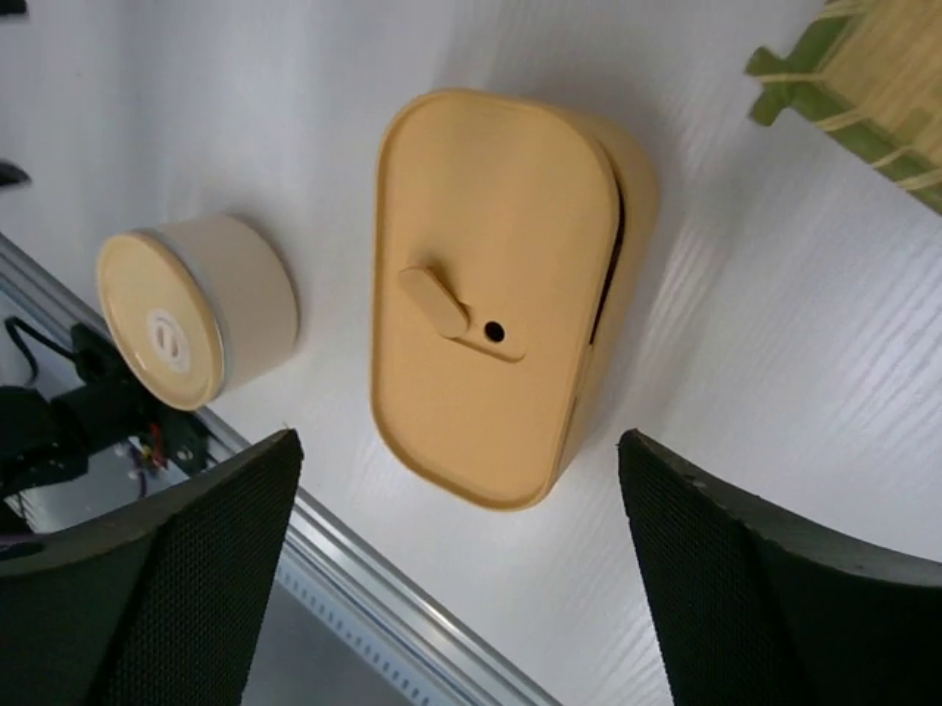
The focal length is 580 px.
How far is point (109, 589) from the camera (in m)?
0.07
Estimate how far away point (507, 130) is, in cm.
20.5
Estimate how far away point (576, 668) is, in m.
0.37
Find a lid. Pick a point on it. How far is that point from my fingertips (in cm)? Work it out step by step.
Where the fingertips would meet: at (456, 436), depth ≈ 14.9 cm
Lid: at (158, 315), depth ≈ 35.3 cm
Ahead = object depth − fingertip depth = 35.3 − 14.9 = 20.4 cm
Right of the fingertips ≈ -18.9 cm
Down from the fingertips ≈ -4.6 cm
Straight-line distance = √(ahead² + right² + down²) = √(20.4² + (-18.9)² + (-4.6)²) = 28.2 cm
